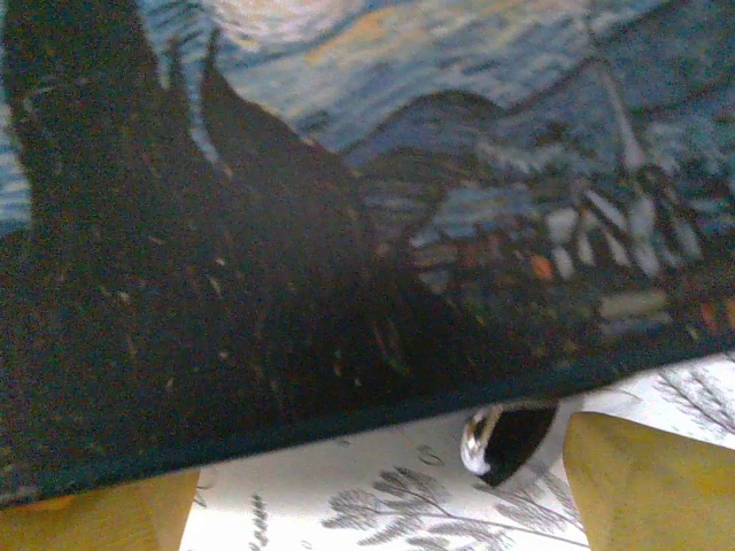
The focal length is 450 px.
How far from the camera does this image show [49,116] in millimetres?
62

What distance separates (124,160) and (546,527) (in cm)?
12.9

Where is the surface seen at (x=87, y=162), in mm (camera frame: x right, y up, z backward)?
(-39, 15, -60)

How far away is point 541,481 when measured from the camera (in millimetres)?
120

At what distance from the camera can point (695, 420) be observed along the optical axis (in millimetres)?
123

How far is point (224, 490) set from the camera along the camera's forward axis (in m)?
0.119

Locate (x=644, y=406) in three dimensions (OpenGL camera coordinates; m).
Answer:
(0.076, -0.036, -0.124)

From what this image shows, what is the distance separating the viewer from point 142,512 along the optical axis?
74mm

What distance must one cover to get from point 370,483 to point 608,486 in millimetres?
62

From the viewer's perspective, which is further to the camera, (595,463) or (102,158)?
(595,463)

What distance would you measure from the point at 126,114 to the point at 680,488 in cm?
9.3

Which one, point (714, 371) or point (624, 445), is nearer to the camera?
point (624, 445)

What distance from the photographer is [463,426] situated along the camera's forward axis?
0.401ft

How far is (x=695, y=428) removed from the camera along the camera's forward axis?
0.403 feet

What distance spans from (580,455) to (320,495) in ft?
0.222

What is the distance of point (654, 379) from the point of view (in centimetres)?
12.5

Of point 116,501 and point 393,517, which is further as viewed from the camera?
point 393,517
